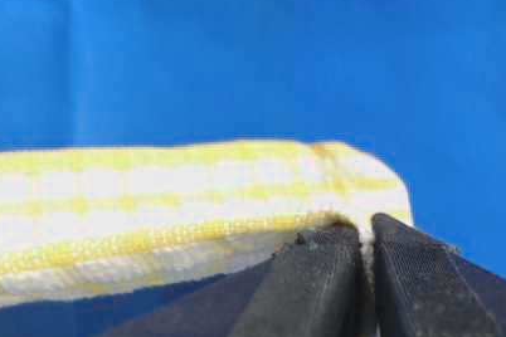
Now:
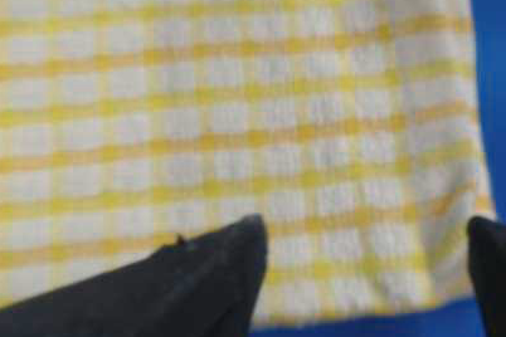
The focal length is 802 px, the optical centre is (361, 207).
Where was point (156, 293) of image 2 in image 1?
on the gripper
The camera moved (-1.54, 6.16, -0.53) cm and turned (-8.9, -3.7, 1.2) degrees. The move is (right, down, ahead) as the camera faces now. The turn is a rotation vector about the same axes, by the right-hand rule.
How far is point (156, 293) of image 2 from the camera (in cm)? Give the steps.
In image 1: it moves with the camera, so can't triangulate
Estimated depth ≈ 11.3 cm
